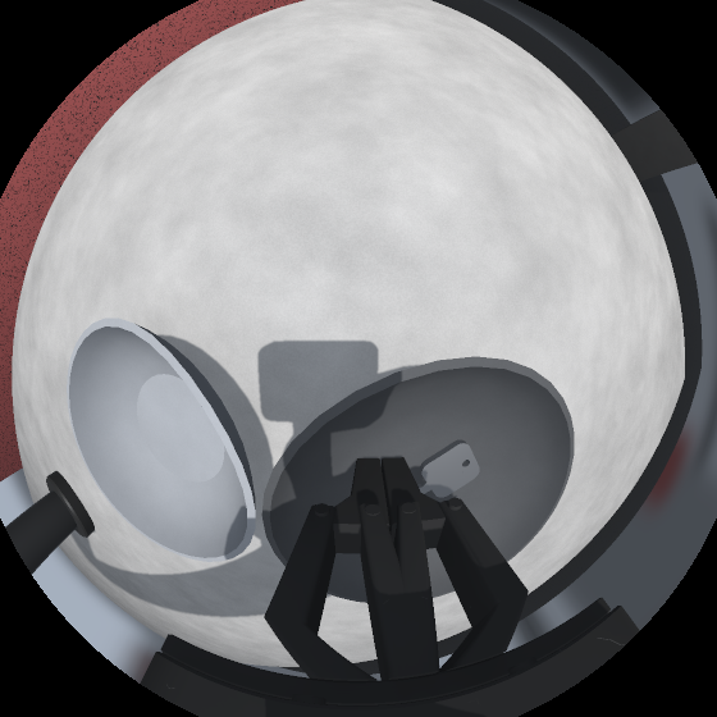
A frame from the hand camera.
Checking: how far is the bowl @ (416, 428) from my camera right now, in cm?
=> 9.8 centimeters
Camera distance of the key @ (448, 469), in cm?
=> 9.8 centimeters
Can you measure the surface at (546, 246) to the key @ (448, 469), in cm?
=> 12.4 centimeters
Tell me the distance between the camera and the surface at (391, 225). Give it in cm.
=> 8.9 centimeters
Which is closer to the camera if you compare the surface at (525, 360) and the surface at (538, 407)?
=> the surface at (538, 407)
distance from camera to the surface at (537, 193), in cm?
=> 8.7 centimeters
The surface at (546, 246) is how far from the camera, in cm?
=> 9.2 centimeters
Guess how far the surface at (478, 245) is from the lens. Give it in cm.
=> 9.1 centimeters
